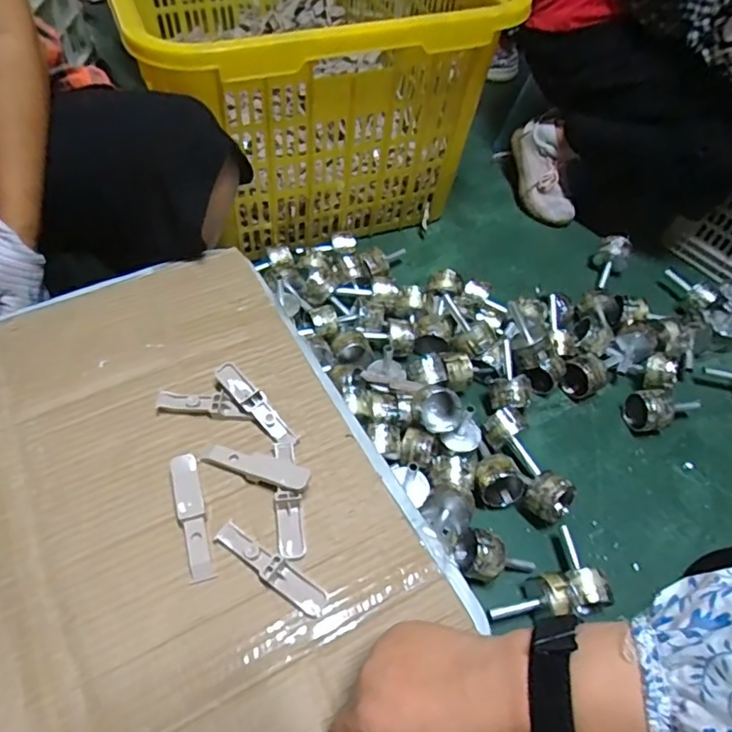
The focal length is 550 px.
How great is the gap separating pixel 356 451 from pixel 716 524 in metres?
0.628

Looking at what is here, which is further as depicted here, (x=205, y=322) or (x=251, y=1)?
(x=251, y=1)

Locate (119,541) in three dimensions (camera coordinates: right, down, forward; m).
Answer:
(-0.192, 0.136, 0.414)

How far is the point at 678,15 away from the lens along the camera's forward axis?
3.378 feet

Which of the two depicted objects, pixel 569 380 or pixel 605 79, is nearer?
pixel 569 380

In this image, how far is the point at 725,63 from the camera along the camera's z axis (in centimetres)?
88.5

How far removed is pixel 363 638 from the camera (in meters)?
0.390

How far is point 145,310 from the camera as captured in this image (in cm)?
56.1

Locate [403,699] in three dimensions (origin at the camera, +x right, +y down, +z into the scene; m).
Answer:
(0.021, 0.190, 0.302)

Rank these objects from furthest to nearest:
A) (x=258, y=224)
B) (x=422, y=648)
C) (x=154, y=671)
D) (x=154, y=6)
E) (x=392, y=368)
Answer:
(x=154, y=6), (x=258, y=224), (x=392, y=368), (x=154, y=671), (x=422, y=648)

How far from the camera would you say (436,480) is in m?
0.750

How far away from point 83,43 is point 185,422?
1374mm

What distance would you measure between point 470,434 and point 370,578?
0.420m

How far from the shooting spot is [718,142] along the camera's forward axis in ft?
3.251

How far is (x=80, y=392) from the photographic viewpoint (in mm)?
496

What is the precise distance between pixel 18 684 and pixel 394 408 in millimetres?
551

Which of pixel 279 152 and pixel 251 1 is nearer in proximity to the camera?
pixel 279 152

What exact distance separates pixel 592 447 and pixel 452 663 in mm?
632

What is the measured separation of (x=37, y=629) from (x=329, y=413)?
280mm

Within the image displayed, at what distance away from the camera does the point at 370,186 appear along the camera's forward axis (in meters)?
1.032

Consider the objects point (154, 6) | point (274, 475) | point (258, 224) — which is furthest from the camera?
point (154, 6)

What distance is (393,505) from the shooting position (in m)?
0.462

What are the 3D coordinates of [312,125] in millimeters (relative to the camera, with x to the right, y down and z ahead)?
(-84, -367, 873)
